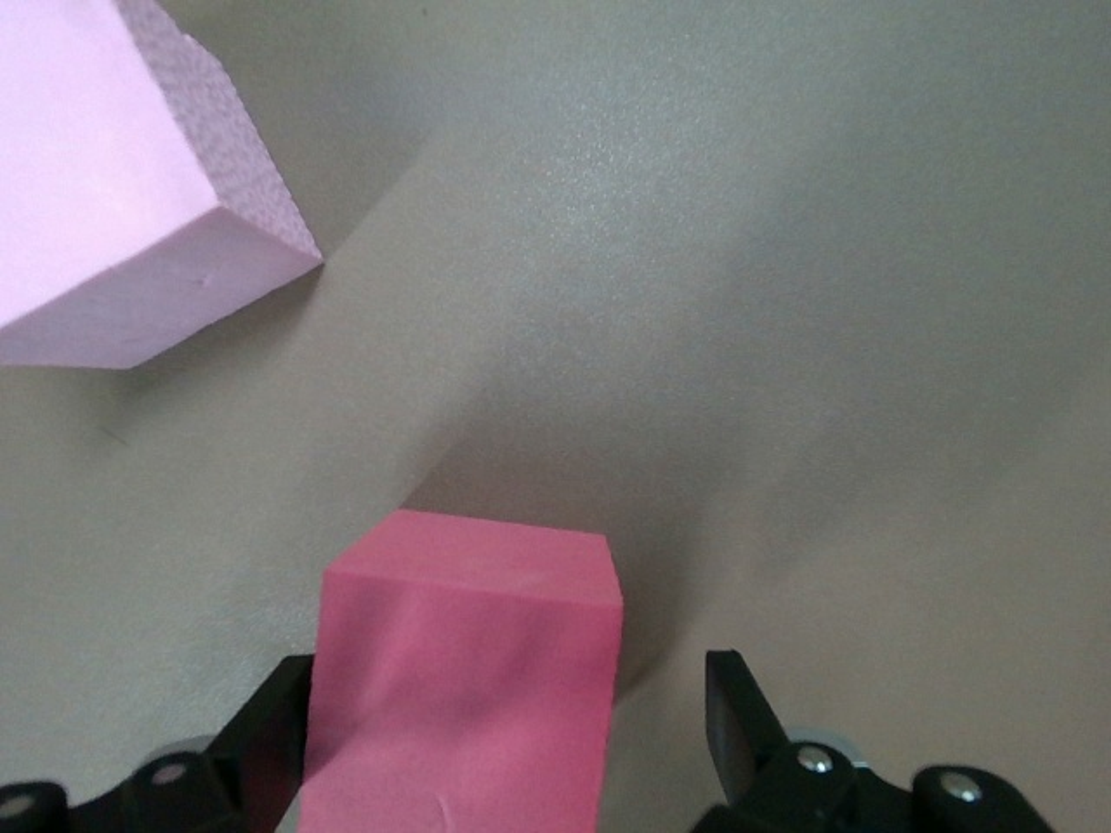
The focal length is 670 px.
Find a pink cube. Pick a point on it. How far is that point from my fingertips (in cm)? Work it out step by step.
Where the fingertips would meet: at (515, 663), depth: about 16.4 cm
Pink cube: at (469, 642), depth: about 12.7 cm
Ahead = object depth - fingertip depth = 12.7 - 16.4 = -3.7 cm
Right of the fingertips: about -0.6 cm
Down from the fingertips: about -1.7 cm
Straight-line distance = sqrt(ahead^2 + right^2 + down^2) = sqrt((-3.7)^2 + (-0.6)^2 + (-1.7)^2) = 4.1 cm
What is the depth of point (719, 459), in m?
0.187
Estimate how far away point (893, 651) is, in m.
0.190
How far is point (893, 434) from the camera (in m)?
0.187
